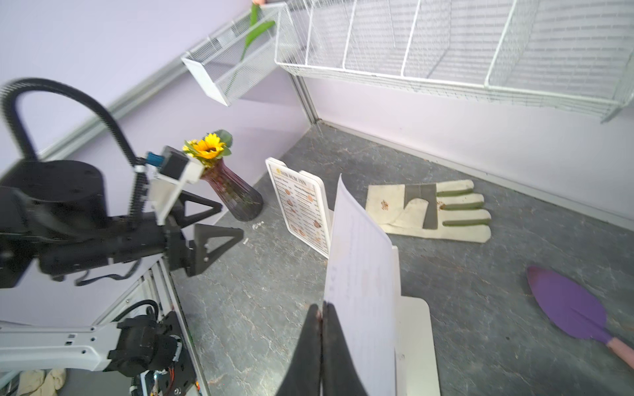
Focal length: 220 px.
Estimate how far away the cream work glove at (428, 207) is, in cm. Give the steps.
Actual span ~ 13.3 cm
Edges: (426, 238), (431, 183)
Span in pixels = sqrt((431 - 426)**2 + (238 - 183)**2) = 55 px
Distance from the camera = focal length * actual span / span in pixels = 220 * 13.3 / 55 = 53.2 cm
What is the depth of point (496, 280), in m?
0.392
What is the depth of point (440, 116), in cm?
50.4
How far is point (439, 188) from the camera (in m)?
0.525
